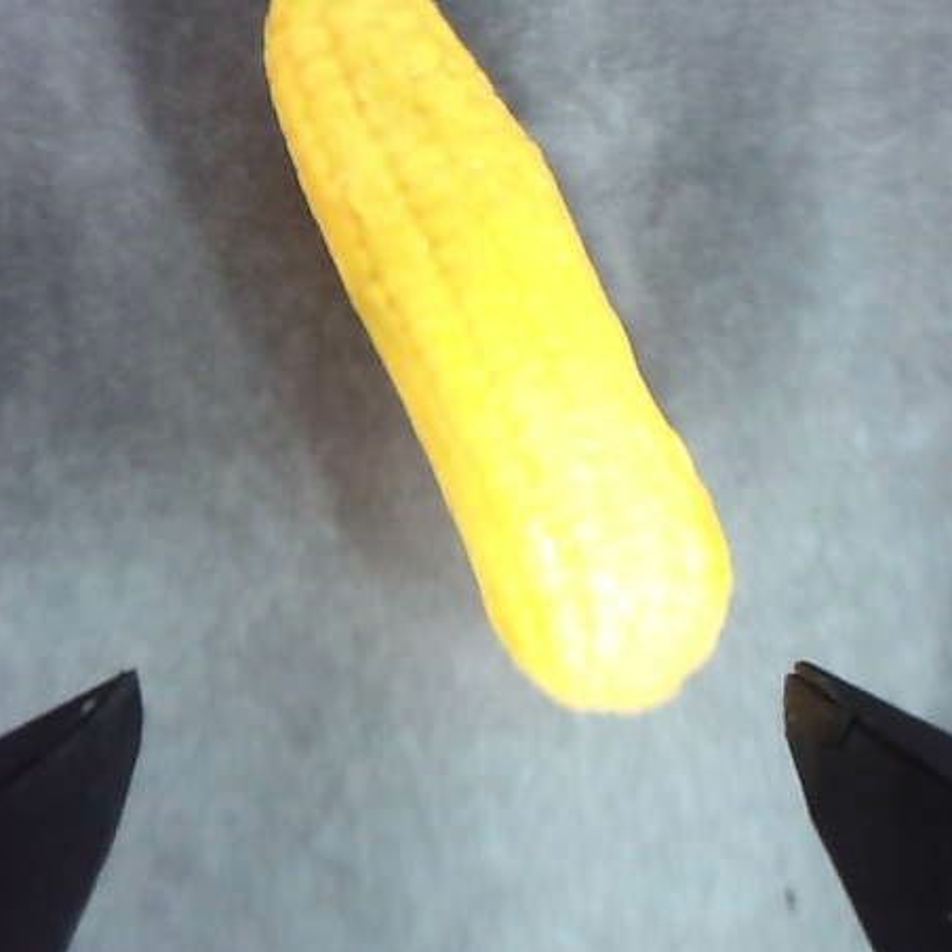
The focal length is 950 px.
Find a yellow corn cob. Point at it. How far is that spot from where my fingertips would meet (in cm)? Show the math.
Where the fingertips would meet: at (466, 699), depth ≈ 13.3 cm
Yellow corn cob: at (504, 359), depth ≈ 15.4 cm
Ahead = object depth - fingertip depth = 15.4 - 13.3 = 2.1 cm
Right of the fingertips ≈ 0.6 cm
Down from the fingertips ≈ -5.1 cm
Distance = √(ahead² + right² + down²) = √(2.1² + 0.6² + (-5.1)²) = 5.5 cm
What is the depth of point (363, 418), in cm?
19.6
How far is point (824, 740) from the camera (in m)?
0.122
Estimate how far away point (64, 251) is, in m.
0.183
